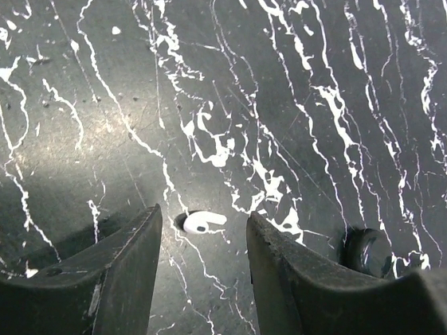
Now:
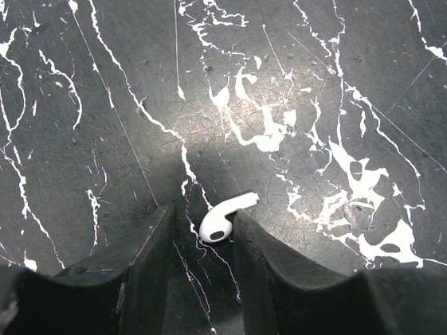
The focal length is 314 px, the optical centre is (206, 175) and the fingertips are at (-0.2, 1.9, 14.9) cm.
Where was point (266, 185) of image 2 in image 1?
[219, 189]
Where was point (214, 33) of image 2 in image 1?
[183, 82]
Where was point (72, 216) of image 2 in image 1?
[74, 224]
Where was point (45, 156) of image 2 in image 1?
[49, 172]
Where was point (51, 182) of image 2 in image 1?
[54, 195]
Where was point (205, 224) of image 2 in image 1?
[187, 222]
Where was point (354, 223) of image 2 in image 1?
[269, 211]
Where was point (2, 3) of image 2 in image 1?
[5, 33]
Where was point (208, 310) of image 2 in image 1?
[185, 287]
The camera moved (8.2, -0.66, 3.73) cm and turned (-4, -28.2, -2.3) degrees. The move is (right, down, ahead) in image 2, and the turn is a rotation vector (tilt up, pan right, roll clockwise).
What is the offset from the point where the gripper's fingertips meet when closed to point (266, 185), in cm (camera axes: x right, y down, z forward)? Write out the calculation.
Same point in image 1: (219, 189)
Lens distortion: small
With the camera's turn undone = (219, 189) rotated by (4, 28.2, 2.3) degrees = (391, 171)
Disparity in x = 391 - 266 = 125 px
Pixels from centre = 391 - 206 = 185 px
Depth = (focal length * move right - pixels from centre * move ahead) / disparity = (314 * 8.2 - 185 * 3.73) / 125 = (2574.8 - 690.05) / 125 = 1884.75 / 125 = 15.1 cm
Right of the camera = (x - centre x) * depth / focal length = (266 - 206) * 15.1 / 314 = 2.9 cm
Down from the camera = (y - centre y) * depth / focal length = (185 - 175) * 15.1 / 314 = 0.5 cm
From the fingertips = (right, down, depth) - fingertips = (2.9, 0.5, 15.1) - (-0.2, 1.9, 14.9) = (3.1, -1.4, 0.2) cm
Between the fingers? maybe
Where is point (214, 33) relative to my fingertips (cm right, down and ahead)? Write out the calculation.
Same point in image 1: (183, 82)
Lens distortion: small
With the camera's turn undone = (183, 82) rotated by (4, 28.2, 2.3) degrees = (352, 49)
Disparity in x = 352 - 214 = 138 px
Pixels from centre = 352 - 206 = 146 px
Depth = (focal length * move right - pixels from centre * move ahead) / disparity = (314 * 8.2 - 146 * 3.73) / 138 = (2574.8 - 544.58) / 138 = 2030.22 / 138 = 14.7 cm
Right of the camera = (x - centre x) * depth / focal length = (214 - 206) * 14.7 / 314 = 0.4 cm
Down from the camera = (y - centre y) * depth / focal length = (33 - 175) * 14.7 / 314 = -6.6 cm
From the fingertips = (right, down, depth) - fingertips = (0.4, -6.6, 14.7) - (-0.2, 1.9, 14.9) = (0.6, -8.5, -0.2) cm
Between the fingers? no
